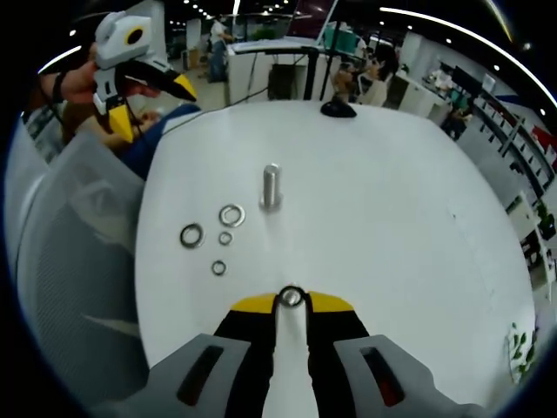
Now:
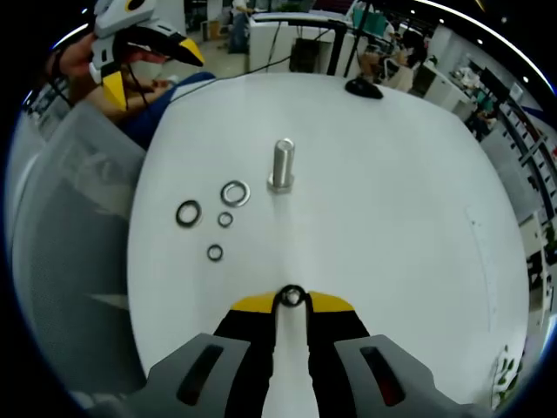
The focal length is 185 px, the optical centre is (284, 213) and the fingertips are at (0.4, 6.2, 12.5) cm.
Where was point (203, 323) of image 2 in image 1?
[206, 328]
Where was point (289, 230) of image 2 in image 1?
[282, 242]
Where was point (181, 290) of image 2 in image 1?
[189, 304]
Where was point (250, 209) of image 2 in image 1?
[246, 228]
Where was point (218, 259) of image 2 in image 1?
[222, 273]
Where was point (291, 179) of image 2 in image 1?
[281, 198]
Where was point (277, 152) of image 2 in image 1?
[266, 176]
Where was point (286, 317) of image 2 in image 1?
[286, 317]
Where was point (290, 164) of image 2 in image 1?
[278, 184]
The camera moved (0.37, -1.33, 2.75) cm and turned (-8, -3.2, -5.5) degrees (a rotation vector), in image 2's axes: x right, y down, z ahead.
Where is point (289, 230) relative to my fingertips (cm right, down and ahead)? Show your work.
Same point in image 1: (282, 242)
Lens distortion: too large to triangulate
Depth ≈ 19.8 cm
Right of the camera = (x - centre x) * depth / focal length = (289 - 284) * 19.8 / 185 = 0.5 cm
Down from the camera = (y - centre y) * depth / focal length = (230 - 213) * 19.8 / 185 = 1.8 cm
Offset = (right, down, depth) - fingertips = (0.5, 1.8, 19.8) - (0.4, 6.2, 12.5) = (0.1, -4.4, 7.3) cm
Would the fingertips close on that exact spot? no
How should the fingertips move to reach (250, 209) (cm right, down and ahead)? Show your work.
Same point in image 1: (246, 228)
Lens distortion: too large to triangulate
Depth ≈ 20.6 cm
Right of the camera = (x - centre x) * depth / focal length = (250 - 284) * 20.6 / 185 = -3.8 cm
Down from the camera = (y - centre y) * depth / focal length = (209 - 213) * 20.6 / 185 = -0.4 cm
Offset = (right, down, depth) - fingertips = (-3.8, -0.4, 20.6) - (0.4, 6.2, 12.5) = (-4.2, -6.6, 8.1) cm
Would the fingertips close on that exact spot? no
